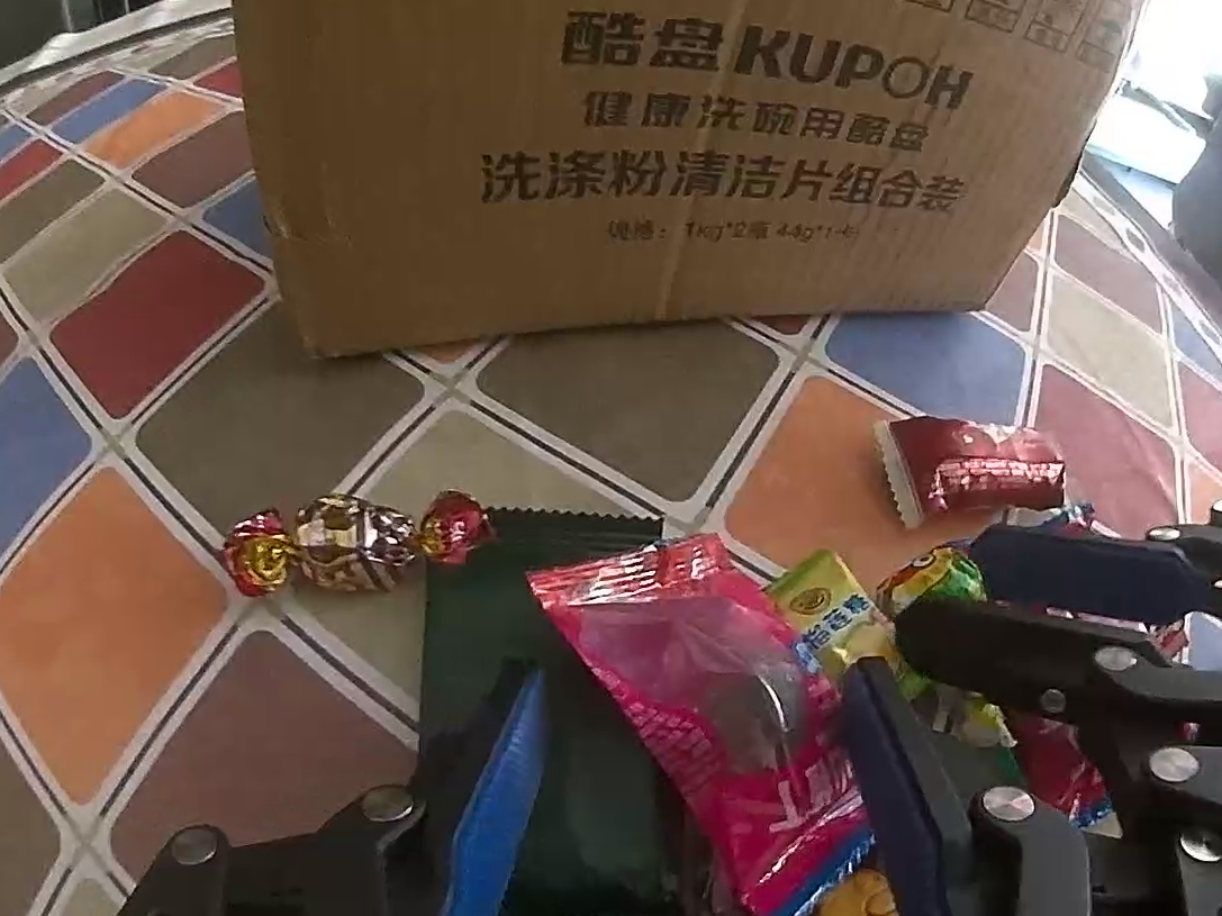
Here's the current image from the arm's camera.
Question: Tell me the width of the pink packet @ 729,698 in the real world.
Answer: The pink packet @ 729,698 measures 0.033 m across.

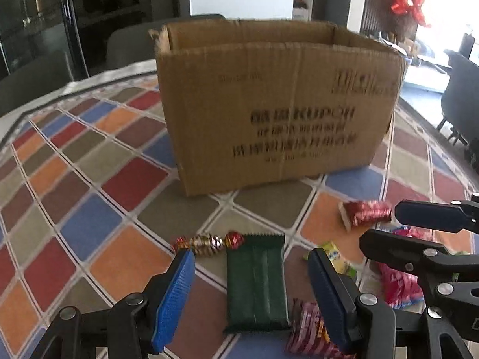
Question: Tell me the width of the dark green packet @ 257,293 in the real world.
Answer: The dark green packet @ 257,293 measures 0.045 m across.

